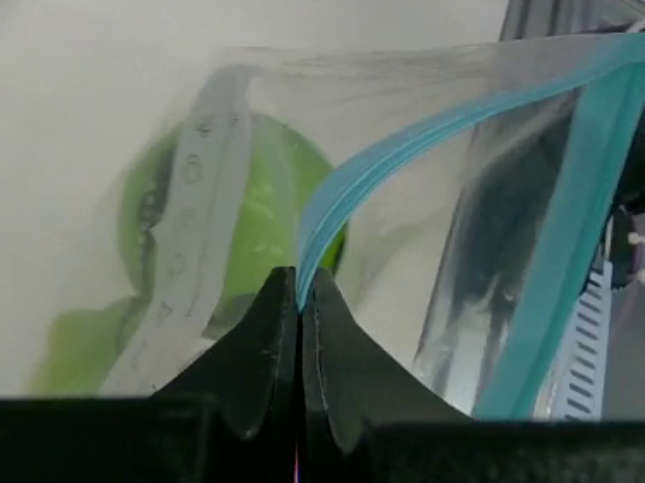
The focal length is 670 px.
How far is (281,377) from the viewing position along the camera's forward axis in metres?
0.088

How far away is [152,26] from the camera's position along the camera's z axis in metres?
0.456

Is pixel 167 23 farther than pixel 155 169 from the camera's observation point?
Yes

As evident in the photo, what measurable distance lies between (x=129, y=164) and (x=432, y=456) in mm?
397

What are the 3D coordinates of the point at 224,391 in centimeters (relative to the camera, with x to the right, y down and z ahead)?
(-1.2, 1.8, 8.3)

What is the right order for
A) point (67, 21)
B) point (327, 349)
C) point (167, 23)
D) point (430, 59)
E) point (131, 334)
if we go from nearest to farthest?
point (327, 349)
point (131, 334)
point (67, 21)
point (167, 23)
point (430, 59)

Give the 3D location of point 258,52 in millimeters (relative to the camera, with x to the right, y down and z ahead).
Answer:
(-46, -138, 480)

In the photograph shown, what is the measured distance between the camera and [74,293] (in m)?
0.363

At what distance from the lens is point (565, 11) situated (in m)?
0.630

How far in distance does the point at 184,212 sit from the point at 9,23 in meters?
0.172

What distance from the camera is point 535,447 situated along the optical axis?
0.034 meters

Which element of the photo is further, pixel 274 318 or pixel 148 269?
pixel 148 269

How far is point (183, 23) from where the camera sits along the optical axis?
0.467m

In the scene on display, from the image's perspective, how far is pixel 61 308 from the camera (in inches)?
14.05

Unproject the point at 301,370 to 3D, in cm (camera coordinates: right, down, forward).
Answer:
(-0.3, 1.8, 9.3)

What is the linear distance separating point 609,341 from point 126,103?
36.8 centimetres

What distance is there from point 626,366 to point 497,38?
0.289 metres

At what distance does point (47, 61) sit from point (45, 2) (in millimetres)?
49

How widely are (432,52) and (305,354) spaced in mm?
484

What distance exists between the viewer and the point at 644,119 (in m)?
0.381

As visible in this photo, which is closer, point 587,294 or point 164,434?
point 164,434

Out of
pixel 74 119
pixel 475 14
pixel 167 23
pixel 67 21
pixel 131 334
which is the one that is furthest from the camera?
pixel 475 14

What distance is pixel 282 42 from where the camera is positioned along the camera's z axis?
1.616 feet
